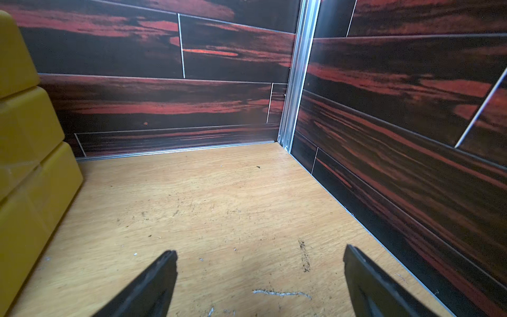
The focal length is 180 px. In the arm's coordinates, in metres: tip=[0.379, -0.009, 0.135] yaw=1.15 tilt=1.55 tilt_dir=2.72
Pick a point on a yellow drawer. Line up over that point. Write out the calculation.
Yellow drawer: pixel (59, 169)
Spot straight below the gripper: below the image
Offset right in the image ≈ -0.282 m
Offset up in the image ≈ 0.152 m
Image right, in the arm's axes = (cos(yaw), sin(yaw)) = (cos(1.15), sin(1.15)) = (0.408, 0.913)
Image up, in the arm's axes = (-sin(yaw), cos(yaw)) = (-0.913, 0.408)
Move = offset right · image right + offset up · image up = -0.282 · (0.408, 0.913) + 0.152 · (-0.913, 0.408) = (-0.254, -0.195) m
Target = tip + move = (0.379, -0.009) + (-0.254, -0.195) = (0.125, -0.204) m
Length of the move = √((-0.254)² + (-0.195)²) = 0.320 m
Lined up already (within 0.02 m)? 0.320 ≥ 0.02, so no
